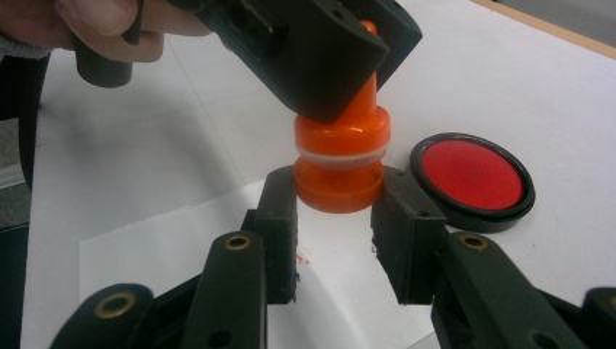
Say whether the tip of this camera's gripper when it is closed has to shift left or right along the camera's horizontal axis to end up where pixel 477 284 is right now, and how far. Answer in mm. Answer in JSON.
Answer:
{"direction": "right", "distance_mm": 21}

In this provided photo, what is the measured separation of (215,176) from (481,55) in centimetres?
28.3

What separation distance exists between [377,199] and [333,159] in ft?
0.079

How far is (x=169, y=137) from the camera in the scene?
0.209 metres

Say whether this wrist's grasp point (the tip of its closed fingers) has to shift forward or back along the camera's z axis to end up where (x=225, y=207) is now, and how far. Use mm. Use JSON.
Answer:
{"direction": "forward", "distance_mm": 59}

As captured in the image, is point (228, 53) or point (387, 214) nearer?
point (387, 214)

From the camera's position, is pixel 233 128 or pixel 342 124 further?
pixel 233 128

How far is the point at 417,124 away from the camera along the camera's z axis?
0.751 ft

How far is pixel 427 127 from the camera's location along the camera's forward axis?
22.8 centimetres

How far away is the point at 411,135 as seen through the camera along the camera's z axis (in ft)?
0.722

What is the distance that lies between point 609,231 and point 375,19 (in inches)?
7.32

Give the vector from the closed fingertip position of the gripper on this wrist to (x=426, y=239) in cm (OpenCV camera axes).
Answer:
(1.8, 0.8, -4.1)

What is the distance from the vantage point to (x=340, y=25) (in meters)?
0.061

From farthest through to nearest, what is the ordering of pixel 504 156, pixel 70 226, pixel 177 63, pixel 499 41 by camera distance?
1. pixel 499 41
2. pixel 177 63
3. pixel 504 156
4. pixel 70 226

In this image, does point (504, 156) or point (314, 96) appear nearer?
point (314, 96)

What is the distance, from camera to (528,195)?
168 mm

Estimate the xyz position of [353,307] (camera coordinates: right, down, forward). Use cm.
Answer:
(2.0, 5.8, 13.7)

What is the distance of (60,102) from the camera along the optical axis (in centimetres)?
22.8

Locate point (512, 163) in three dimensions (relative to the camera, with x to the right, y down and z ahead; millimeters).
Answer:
(121, -6, 185)

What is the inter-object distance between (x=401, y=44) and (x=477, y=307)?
6.1 cm

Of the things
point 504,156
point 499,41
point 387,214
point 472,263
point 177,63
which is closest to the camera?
point 472,263

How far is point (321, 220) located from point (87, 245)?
116mm

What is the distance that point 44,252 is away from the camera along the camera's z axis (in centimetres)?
14.9

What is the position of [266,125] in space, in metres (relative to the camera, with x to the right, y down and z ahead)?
(-0.029, -0.034, 0.221)

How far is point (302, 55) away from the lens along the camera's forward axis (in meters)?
0.067

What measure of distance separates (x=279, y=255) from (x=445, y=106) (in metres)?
0.219

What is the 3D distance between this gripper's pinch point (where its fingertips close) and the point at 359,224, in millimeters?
62
